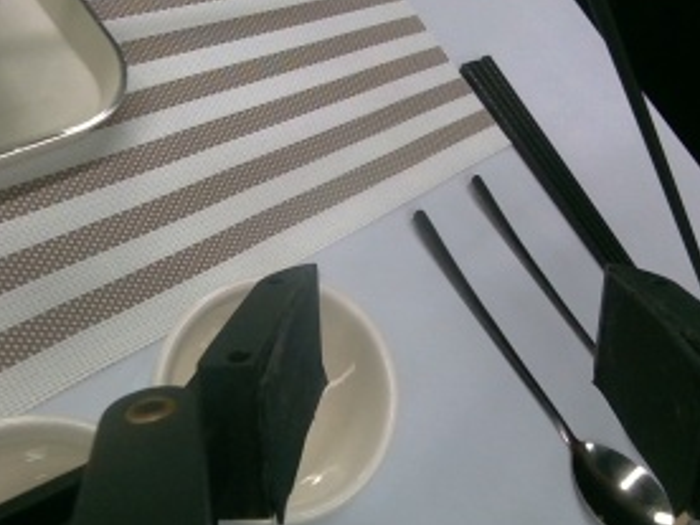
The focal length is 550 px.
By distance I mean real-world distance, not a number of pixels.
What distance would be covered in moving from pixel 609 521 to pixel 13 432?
23.0 cm

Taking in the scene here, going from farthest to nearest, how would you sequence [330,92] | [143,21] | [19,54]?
[330,92], [143,21], [19,54]

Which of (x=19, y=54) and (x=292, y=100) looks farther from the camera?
(x=292, y=100)

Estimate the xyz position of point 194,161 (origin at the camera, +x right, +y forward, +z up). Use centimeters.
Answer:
(-6.2, 23.1, 4.1)

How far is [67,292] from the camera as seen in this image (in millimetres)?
195

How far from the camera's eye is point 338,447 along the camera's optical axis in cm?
16.0

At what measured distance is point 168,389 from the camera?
0.075 meters

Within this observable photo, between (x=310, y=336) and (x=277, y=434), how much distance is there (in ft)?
0.071

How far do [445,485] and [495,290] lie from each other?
9.7 centimetres

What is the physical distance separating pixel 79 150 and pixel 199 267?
61 millimetres

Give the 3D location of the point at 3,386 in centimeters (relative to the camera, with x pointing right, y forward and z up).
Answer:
(-10.5, 17.9, -3.8)

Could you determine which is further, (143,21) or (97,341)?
(143,21)

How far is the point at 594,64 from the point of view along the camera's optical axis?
1.235 ft

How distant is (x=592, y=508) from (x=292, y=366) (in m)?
0.214

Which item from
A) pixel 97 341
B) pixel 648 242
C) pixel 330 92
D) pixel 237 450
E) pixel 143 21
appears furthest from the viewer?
pixel 648 242

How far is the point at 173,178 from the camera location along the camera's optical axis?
22.5cm

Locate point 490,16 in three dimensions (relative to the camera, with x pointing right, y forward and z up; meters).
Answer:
(0.091, 0.348, 0.158)

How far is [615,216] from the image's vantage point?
324 millimetres

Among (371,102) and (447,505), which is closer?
(447,505)

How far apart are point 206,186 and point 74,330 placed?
0.074 m

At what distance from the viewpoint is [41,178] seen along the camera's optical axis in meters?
0.206

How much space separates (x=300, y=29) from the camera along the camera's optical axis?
0.280 meters

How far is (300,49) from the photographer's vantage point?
0.275 metres
